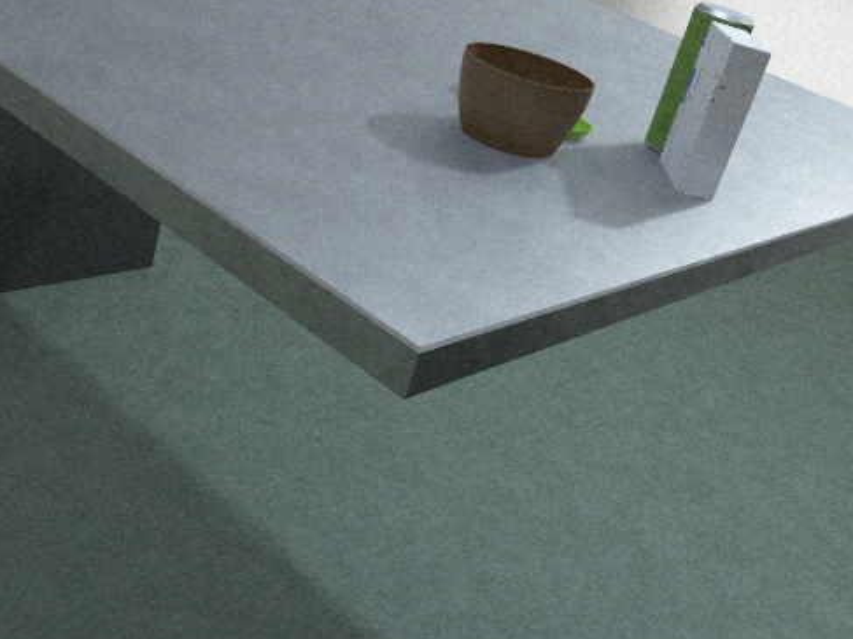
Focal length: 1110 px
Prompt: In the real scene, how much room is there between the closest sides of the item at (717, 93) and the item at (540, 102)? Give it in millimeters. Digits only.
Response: 88

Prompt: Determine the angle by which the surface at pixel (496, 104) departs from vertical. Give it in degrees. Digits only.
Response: 11

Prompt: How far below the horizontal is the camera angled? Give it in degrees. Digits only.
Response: 26

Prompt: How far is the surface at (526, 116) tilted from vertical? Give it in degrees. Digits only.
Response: 12

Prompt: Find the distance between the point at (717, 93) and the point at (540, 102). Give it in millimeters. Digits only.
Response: 144

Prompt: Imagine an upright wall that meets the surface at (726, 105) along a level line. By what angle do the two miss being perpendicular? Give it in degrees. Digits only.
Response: 90

